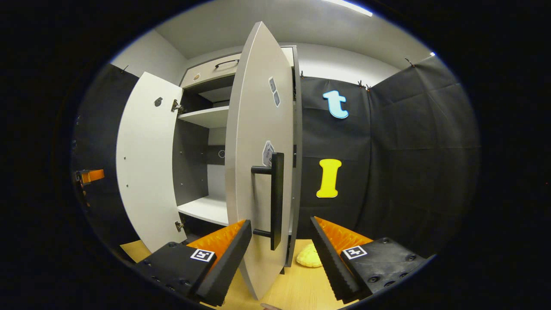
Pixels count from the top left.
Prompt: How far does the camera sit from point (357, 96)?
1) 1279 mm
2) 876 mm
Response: 2) 876 mm

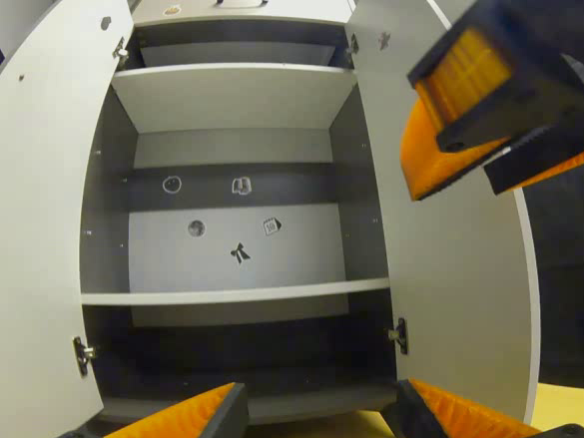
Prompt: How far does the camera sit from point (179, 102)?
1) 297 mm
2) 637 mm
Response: 2) 637 mm

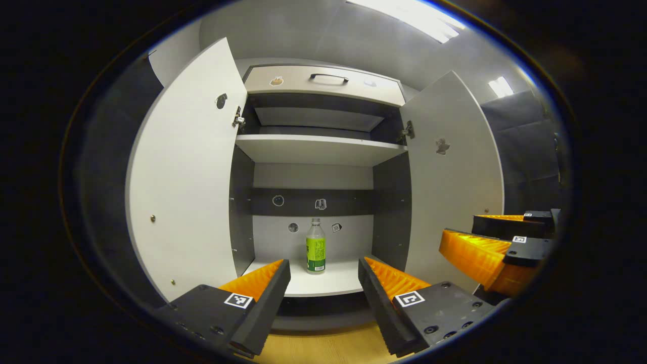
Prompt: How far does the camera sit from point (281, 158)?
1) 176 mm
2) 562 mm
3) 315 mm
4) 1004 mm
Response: 2) 562 mm

